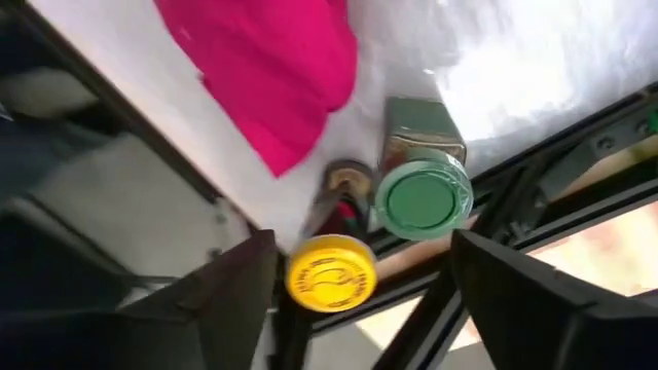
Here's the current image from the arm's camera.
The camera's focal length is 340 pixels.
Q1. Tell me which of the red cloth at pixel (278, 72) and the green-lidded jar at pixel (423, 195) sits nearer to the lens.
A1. The green-lidded jar

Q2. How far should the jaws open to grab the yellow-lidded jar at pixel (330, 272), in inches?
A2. 2.0 in

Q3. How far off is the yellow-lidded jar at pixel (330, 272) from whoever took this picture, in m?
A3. 0.182 m

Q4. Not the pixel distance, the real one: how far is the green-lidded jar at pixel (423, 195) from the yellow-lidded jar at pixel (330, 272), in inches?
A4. 2.6 in

